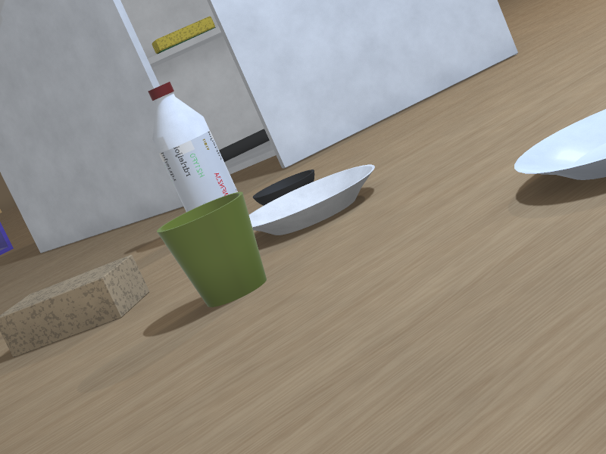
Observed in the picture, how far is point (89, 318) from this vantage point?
3.329 feet

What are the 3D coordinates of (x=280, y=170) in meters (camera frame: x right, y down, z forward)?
(-0.034, -0.085, 1.586)

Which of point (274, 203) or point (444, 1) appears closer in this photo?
point (274, 203)

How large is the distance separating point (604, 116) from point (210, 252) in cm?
33.5

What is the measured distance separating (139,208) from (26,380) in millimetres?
819

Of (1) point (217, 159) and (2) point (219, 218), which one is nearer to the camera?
(2) point (219, 218)

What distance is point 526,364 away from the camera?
48.3cm

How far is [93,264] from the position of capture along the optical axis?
1.47m

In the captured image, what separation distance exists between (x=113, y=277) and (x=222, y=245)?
0.669ft

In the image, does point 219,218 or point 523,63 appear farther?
point 523,63

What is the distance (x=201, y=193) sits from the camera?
4.271 feet

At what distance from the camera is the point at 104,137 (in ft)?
5.57

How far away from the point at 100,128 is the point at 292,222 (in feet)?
2.46

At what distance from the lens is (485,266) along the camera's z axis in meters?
0.66

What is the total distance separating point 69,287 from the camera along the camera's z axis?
3.370 ft

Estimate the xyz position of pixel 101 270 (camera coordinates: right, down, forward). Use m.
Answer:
(-0.199, 0.043, 1.046)

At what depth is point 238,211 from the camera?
86.3cm

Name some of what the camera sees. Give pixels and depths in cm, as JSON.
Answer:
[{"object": "bowl", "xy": [268, 197], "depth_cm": 121.4}, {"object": "plate", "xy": [309, 198], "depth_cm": 114.3}]
